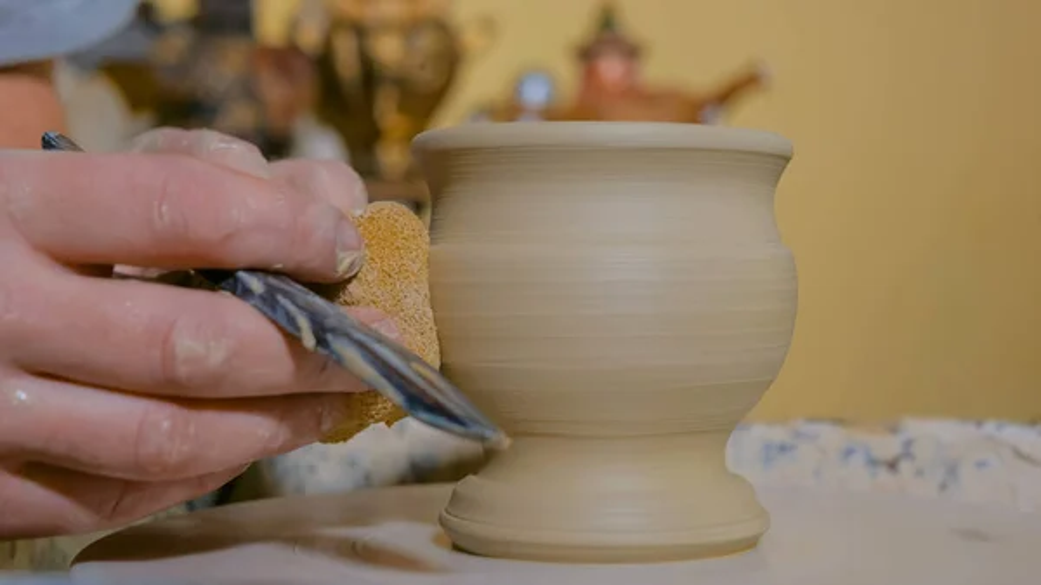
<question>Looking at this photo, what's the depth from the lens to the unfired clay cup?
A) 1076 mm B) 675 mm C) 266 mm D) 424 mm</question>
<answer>D</answer>
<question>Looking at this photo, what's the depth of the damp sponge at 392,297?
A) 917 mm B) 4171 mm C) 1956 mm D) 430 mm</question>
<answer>D</answer>
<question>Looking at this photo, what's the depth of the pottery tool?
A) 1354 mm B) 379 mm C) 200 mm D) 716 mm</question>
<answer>B</answer>
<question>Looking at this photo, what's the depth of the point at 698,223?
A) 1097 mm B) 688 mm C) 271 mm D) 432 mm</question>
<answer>D</answer>
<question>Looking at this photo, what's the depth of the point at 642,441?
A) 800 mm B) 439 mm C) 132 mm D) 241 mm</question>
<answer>B</answer>
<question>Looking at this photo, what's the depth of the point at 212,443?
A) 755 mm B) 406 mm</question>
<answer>B</answer>
